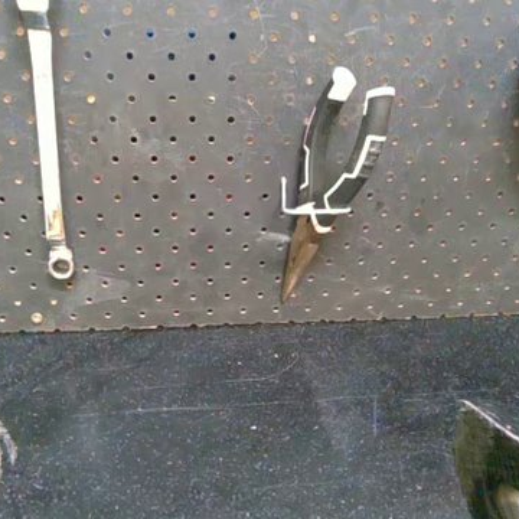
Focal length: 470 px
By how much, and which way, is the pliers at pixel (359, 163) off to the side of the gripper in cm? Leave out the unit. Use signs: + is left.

-7.4

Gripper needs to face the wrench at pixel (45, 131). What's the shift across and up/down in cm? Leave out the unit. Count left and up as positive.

12.1, 1.6

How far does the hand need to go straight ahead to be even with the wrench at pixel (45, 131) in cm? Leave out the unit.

22.1

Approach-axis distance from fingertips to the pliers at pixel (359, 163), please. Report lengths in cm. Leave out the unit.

21.4

